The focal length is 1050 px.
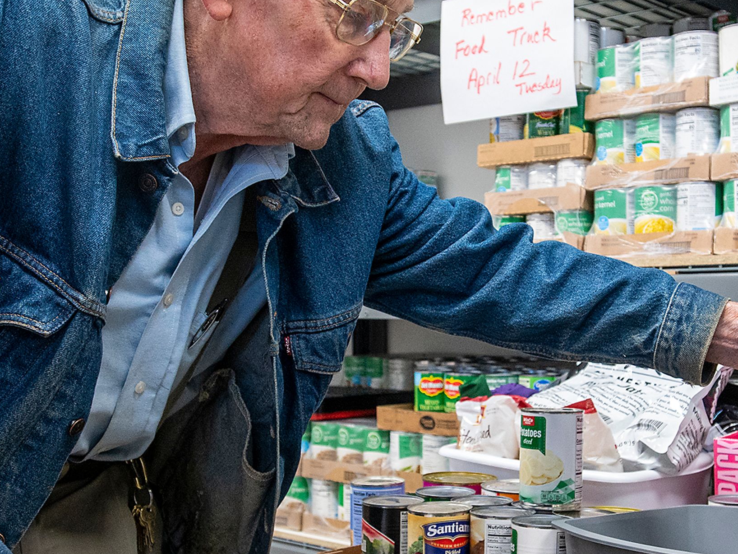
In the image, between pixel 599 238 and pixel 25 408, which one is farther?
pixel 599 238

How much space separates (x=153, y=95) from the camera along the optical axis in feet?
3.54

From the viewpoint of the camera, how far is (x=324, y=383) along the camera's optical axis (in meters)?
1.35

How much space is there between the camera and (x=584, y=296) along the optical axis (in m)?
1.31

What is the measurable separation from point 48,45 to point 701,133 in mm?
1113

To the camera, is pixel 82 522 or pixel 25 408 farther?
pixel 82 522

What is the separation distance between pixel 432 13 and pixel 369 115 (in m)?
0.77

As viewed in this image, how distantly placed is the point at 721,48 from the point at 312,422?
1.23 metres

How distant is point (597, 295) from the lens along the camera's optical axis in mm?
1312

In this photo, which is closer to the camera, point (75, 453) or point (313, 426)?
point (75, 453)

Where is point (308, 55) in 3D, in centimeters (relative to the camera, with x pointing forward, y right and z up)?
(107, -6, 22)

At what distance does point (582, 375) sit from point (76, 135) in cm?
93

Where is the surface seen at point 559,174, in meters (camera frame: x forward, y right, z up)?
(1.98, 0.36, 0.19)

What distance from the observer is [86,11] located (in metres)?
1.09

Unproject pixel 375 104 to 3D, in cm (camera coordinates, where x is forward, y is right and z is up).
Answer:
(140, 1, 22)

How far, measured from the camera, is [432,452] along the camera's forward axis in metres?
2.13

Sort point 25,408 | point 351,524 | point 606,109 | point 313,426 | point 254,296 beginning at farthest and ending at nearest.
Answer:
point 313,426
point 606,109
point 351,524
point 254,296
point 25,408

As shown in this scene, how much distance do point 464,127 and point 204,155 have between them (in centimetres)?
173

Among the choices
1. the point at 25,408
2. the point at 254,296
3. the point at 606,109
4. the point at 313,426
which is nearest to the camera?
the point at 25,408

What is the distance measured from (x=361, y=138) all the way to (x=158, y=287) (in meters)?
0.38

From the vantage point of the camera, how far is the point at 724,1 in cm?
206

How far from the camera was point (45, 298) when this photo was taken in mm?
1047

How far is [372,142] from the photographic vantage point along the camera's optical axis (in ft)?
4.54
